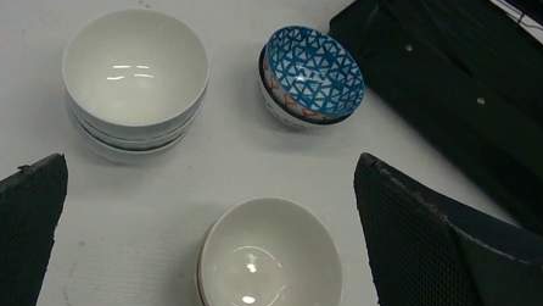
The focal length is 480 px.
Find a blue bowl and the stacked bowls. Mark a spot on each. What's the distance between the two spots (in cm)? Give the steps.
Blue bowl: pixel (312, 73), depth ≈ 55.1 cm
Stacked bowls: pixel (135, 71), depth ≈ 41.8 cm
Gap in the image plane ≈ 17.8 cm
Depth gap = 55.1 − 41.8 = 13.3 cm
Total distance = √(gap in the image plane² + depth gap²) = √(17.8² + 13.3²) = 22.2 cm
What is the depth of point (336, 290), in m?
0.37
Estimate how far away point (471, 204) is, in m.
0.56
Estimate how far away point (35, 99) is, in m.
0.46
